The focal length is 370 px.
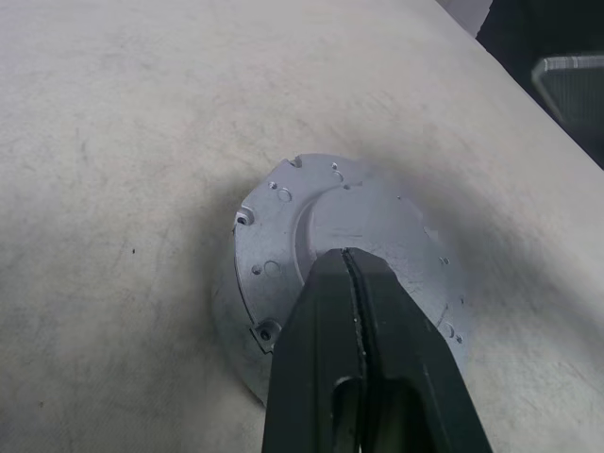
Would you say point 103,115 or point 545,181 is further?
point 545,181

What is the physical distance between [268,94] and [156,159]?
0.08 m

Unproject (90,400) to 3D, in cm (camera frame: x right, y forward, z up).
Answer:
(-5.2, 9.0, -4.2)

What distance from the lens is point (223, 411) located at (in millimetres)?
99

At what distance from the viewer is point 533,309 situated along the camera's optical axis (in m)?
0.19

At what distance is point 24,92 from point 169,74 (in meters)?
0.06

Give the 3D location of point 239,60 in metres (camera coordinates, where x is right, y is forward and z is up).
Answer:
(-0.035, 0.205, 0.093)

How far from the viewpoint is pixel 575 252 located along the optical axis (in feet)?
0.82

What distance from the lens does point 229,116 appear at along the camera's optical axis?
17.4 cm

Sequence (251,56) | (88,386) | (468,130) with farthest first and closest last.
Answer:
(468,130) > (251,56) > (88,386)

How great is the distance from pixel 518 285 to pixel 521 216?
0.215ft

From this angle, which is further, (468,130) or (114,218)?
(468,130)

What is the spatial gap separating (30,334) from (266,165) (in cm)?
10.4

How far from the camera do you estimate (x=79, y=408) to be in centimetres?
8.8

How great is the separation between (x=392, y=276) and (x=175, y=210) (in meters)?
0.08

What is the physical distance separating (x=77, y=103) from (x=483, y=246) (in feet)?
0.68

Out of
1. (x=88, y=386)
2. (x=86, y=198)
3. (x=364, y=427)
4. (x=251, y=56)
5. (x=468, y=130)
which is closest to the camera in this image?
(x=364, y=427)

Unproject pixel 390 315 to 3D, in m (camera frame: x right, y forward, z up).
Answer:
(0.016, 0.067, -0.016)

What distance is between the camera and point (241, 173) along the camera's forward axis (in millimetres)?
154

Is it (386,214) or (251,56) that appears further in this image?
(251,56)

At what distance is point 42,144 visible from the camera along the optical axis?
0.12 meters

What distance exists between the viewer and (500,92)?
372 mm

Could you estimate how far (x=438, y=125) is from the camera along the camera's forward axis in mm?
267
